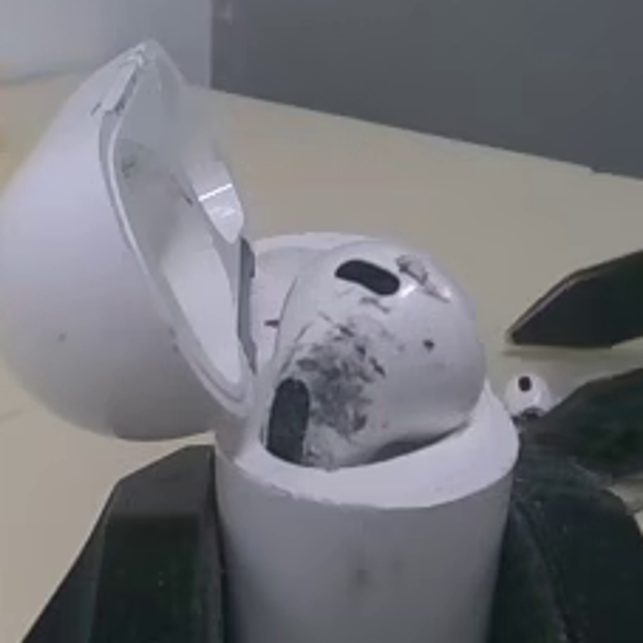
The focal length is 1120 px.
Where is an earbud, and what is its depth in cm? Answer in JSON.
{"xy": [378, 346], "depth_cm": 7.1}
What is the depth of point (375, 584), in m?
0.071
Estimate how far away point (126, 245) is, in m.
0.067
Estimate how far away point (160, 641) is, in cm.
6.6
